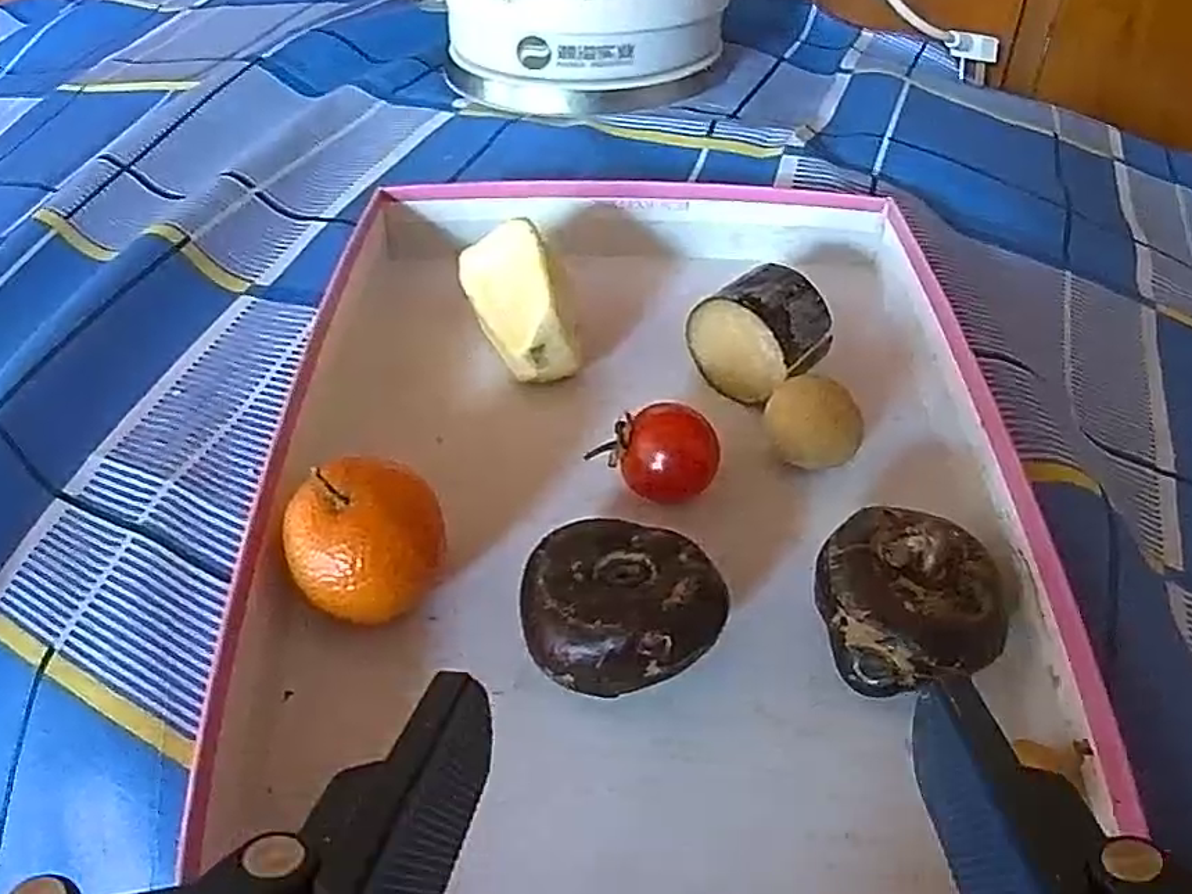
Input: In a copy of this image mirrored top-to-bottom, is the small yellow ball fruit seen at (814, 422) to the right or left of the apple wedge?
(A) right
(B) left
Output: (A)
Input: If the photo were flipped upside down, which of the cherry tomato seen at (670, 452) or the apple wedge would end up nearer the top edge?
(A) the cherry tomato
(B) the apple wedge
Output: (A)
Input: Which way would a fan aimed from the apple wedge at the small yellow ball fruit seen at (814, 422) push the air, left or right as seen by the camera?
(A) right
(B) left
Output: (A)
